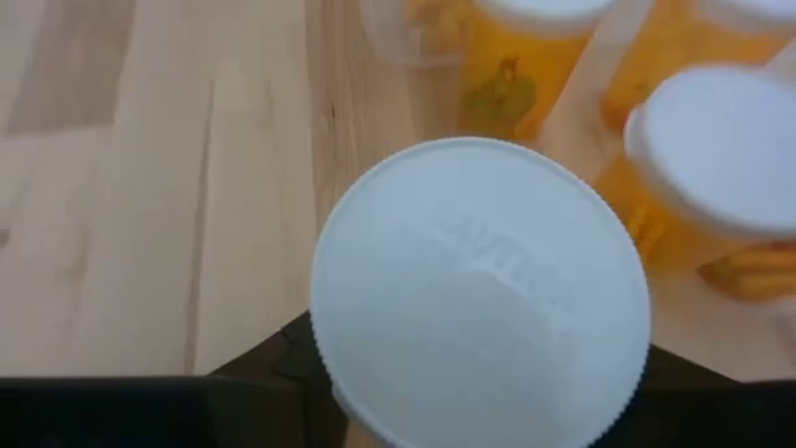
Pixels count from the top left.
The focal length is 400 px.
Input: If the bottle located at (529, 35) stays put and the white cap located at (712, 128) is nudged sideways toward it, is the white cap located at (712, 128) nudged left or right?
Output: left
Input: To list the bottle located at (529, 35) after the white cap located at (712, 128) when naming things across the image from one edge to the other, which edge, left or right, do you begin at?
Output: right
